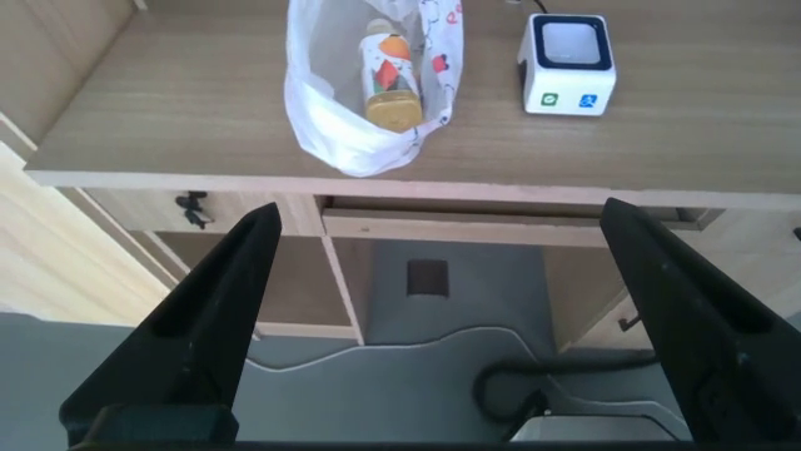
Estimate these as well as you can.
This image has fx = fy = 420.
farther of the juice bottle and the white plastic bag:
The juice bottle.
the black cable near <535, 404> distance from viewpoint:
1001mm.
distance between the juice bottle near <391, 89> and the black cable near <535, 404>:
863mm.
